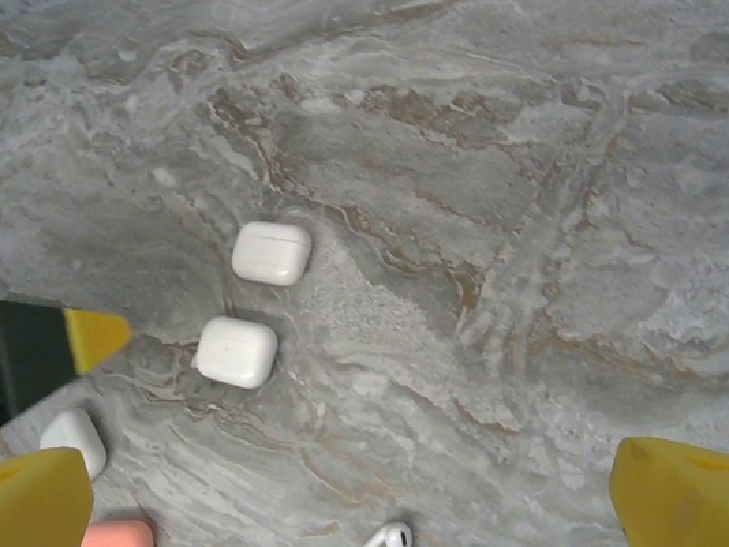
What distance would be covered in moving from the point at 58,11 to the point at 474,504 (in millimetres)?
714

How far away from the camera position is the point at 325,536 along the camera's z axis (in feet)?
1.055

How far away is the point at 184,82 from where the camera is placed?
19.78 inches

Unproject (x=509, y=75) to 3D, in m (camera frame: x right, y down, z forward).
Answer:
(0.102, -0.140, 0.377)

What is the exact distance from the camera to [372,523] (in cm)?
31.5

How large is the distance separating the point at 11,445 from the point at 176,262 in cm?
20.9

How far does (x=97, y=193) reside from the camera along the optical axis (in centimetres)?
49.6

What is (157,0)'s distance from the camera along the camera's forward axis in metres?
0.563

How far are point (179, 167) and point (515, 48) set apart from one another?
0.964 feet

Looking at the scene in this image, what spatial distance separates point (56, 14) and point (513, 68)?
22.59 inches

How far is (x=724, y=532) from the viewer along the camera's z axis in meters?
0.070

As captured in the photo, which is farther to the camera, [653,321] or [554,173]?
[554,173]

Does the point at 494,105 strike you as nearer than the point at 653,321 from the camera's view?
No

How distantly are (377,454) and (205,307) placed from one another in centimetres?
17.6

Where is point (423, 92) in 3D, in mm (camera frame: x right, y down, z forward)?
(44, -136, 399)

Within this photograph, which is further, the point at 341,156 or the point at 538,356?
the point at 341,156

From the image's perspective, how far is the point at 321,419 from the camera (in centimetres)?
34.6

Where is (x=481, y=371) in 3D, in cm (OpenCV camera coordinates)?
(6.9, 5.8, 32.0)

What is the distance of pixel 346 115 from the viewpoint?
0.419 metres

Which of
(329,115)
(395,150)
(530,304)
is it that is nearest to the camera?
(530,304)

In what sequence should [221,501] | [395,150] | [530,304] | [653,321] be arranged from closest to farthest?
[653,321] → [530,304] → [221,501] → [395,150]

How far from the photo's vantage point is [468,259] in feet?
1.132

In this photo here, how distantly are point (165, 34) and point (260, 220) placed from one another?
268mm
